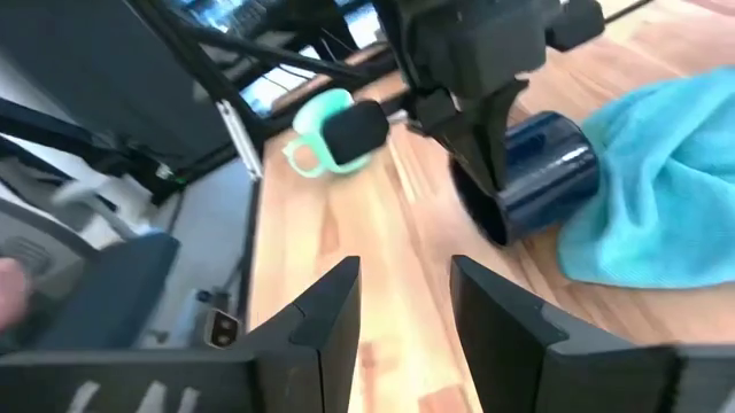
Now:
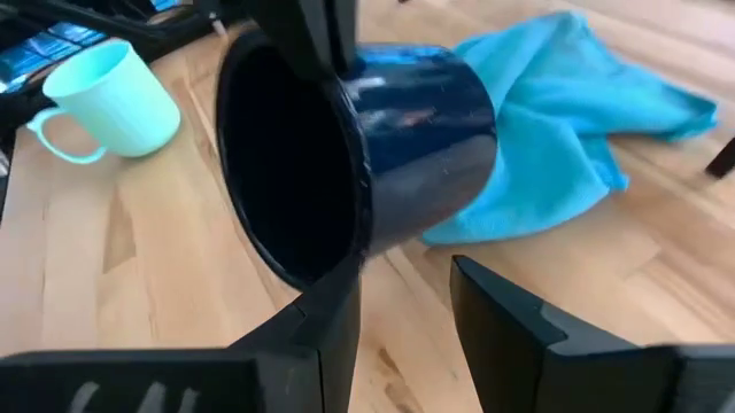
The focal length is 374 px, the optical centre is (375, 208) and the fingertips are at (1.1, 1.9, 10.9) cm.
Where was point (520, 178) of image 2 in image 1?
[675, 235]
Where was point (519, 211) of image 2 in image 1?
[668, 266]
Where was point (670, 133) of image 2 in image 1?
out of view
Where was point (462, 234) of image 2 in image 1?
[601, 275]
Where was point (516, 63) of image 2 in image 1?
[690, 118]
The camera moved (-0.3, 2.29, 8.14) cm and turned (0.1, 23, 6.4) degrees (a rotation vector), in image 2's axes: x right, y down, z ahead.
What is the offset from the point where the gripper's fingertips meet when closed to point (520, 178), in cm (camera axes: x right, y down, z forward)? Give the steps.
Match in image 1: (675, 235)
Lens distortion: small
Without the rotation = (675, 235) rotated by (-0.1, -23, -6.4) degrees = (481, 211)
Shift in x = 481 − 520 = -39 px
Pixels from centre = 481 − 375 = 106 px
Depth = (focal length × move right − pixels from centre × move ahead) ÷ shift = (374 × (-0.3) − 106 × 8.14) ÷ (-39) = (-112.2 − 862.84) ÷ (-39) = -975.04 ÷ (-39) = 25.0 cm
Right of the camera = (x − centre x) × depth ÷ focal length = (520 − 375) × 25.0 ÷ 374 = 9.7 cm
Down from the camera = (y − centre y) × depth ÷ focal length = (178 − 208) × 25.0 ÷ 374 = -2.0 cm
Offset = (right, down, depth) − fingertips = (9.7, -2.0, 25.0) − (1.1, 1.9, 10.9) = (8.6, -3.9, 14.1) cm
Between the fingers? no
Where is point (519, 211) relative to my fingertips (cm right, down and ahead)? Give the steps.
Match in image 1: (668, 266)
Lens distortion: small
Without the rotation = (668, 266) rotated by (-0.1, -23, -6.4) degrees = (479, 236)
Shift in x = 479 − 519 = -40 px
Pixels from centre = 479 − 375 = 104 px
Depth = (focal length × move right − pixels from centre × move ahead) ÷ shift = (374 × (-0.3) − 104 × 8.14) ÷ (-40) = (-112.2 − 846.56) ÷ (-40) = -958.76 ÷ (-40) = 24.0 cm
Right of the camera = (x − centre x) × depth ÷ focal length = (519 − 375) × 24.0 ÷ 374 = 9.2 cm
Down from the camera = (y − centre y) × depth ÷ focal length = (211 − 208) × 24.0 ÷ 374 = 0.2 cm
Offset = (right, down, depth) − fingertips = (9.2, 0.2, 24.0) − (1.1, 1.9, 10.9) = (8.1, -1.7, 13.1) cm
Between the fingers? no
